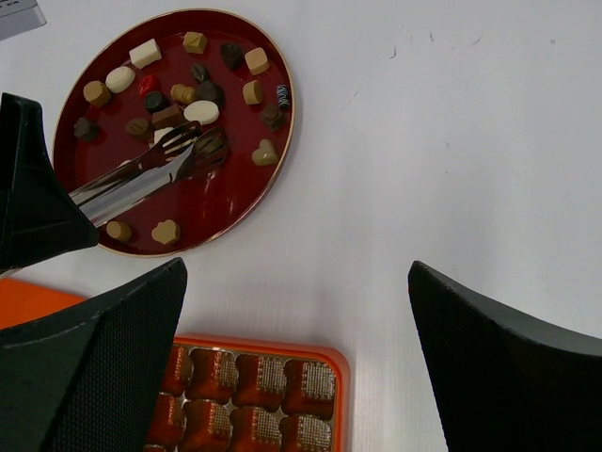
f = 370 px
(1) Tell me the distance from the viewpoint to point <44, 29>. Measure in m. Leave out the unit.
Solution: 0.532
(2) Say the depth of point <90, 277>. Measure in m. Leave out the unit.
Solution: 0.416
(3) In this picture, how far from the camera is point <128, 378>? Measure in m. Leave out the unit.
Solution: 0.101
(4) what is distance of point <32, 260> to the camera
Measure in m. Leave out the unit.
Solution: 0.237
(5) is point <377, 390> further away than 0.2 m from cam
Reply YES or NO.
Solution: YES
